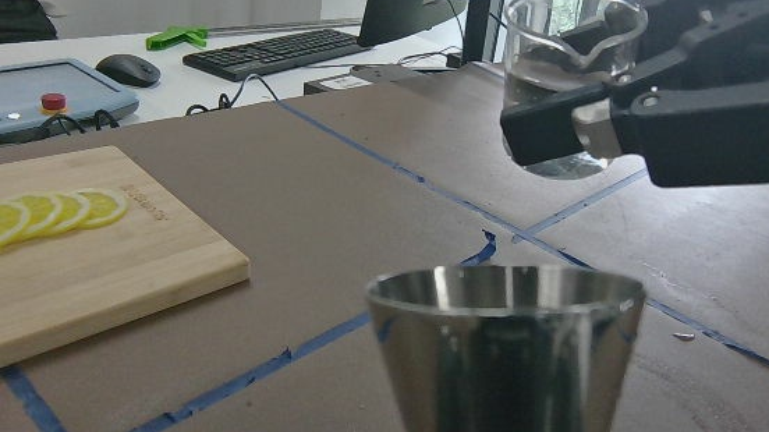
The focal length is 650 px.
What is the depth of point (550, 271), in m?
0.17
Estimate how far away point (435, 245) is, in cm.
56.8
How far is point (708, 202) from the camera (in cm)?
74.4
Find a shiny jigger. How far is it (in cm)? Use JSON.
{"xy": [506, 360], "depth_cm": 11.5}
